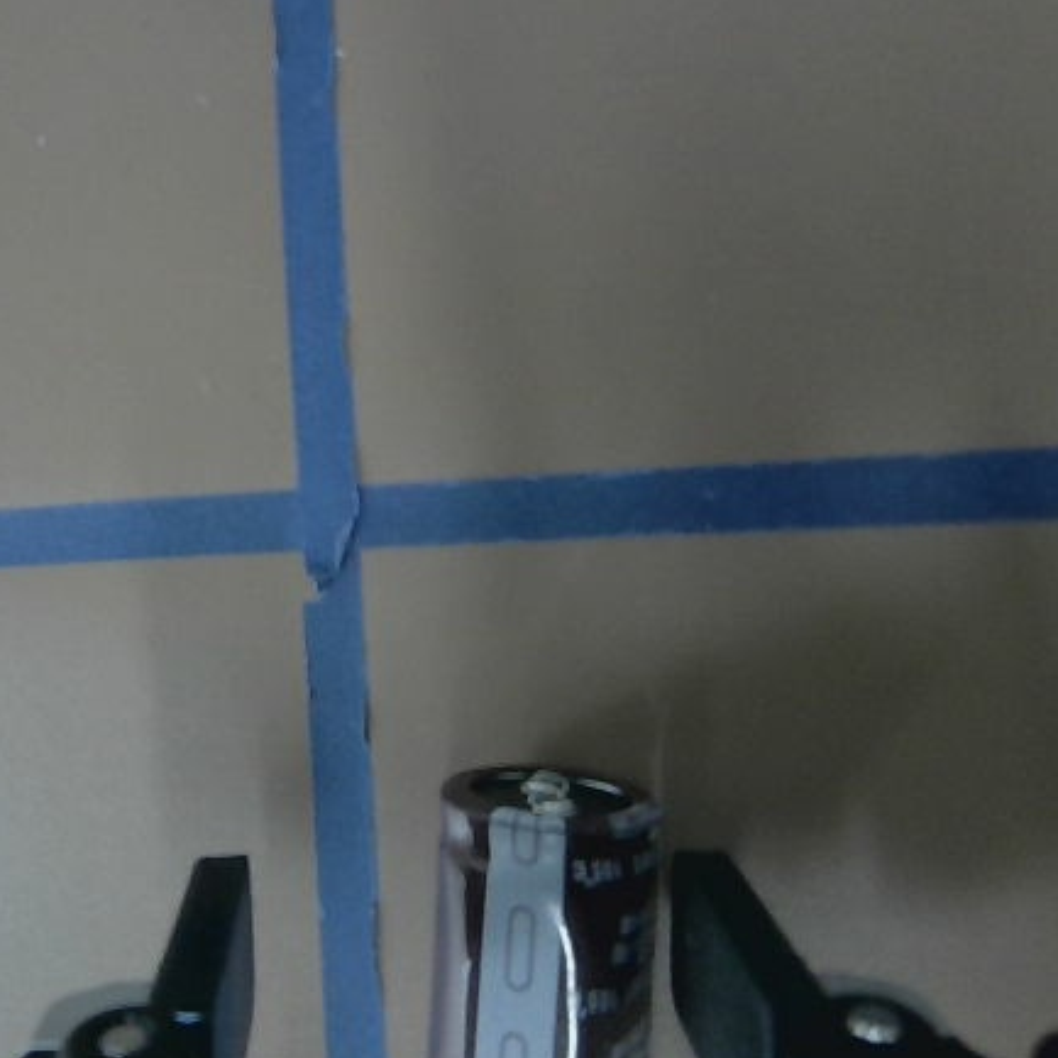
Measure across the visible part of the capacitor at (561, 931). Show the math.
True size ≈ 2.8 cm
Edge pixels: (438, 925), (653, 936)
Apparent size = √((653 − 438)² + (936 − 925)²) = 215 px
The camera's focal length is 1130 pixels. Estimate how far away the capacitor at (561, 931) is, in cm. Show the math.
Depth = focal length × true size / apparent size = 1130 × 2.8 / 215 = 14.7 cm
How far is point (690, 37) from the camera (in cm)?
16.4
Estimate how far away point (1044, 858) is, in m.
0.152
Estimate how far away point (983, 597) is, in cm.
15.4
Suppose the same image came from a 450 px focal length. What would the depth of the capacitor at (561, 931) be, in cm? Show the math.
Depth = focal length × true size / apparent size = 450 × 2.8 / 215 = 5.9 cm
